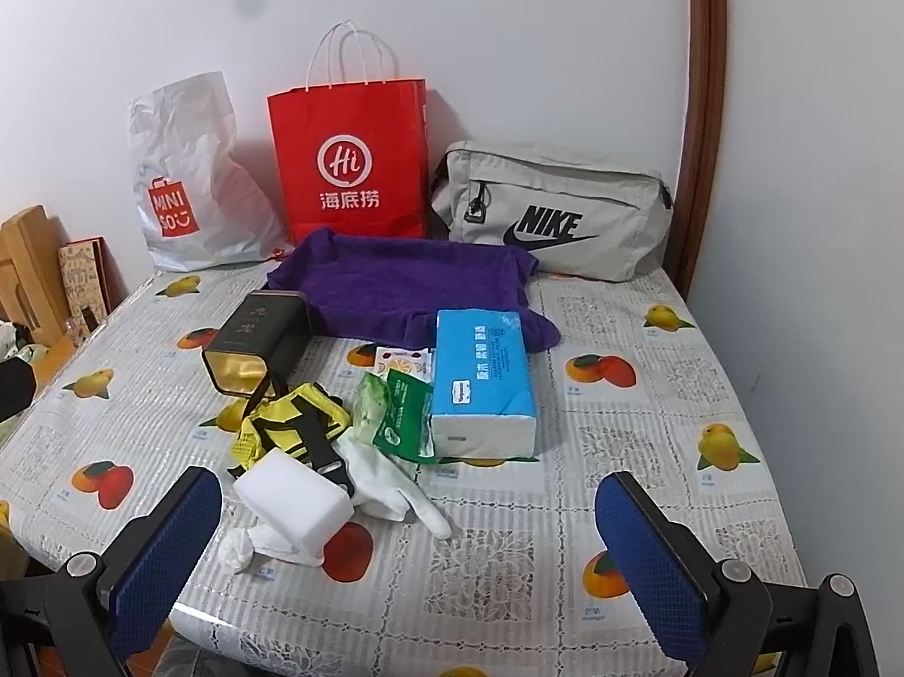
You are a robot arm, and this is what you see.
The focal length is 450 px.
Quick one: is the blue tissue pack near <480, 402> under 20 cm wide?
yes
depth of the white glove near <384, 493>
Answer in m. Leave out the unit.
0.336
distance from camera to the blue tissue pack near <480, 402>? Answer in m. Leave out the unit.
0.360
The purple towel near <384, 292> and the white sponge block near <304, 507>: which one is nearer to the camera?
white sponge block
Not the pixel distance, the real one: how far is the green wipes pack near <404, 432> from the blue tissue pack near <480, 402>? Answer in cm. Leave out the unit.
7.0
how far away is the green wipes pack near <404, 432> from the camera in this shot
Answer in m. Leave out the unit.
0.376
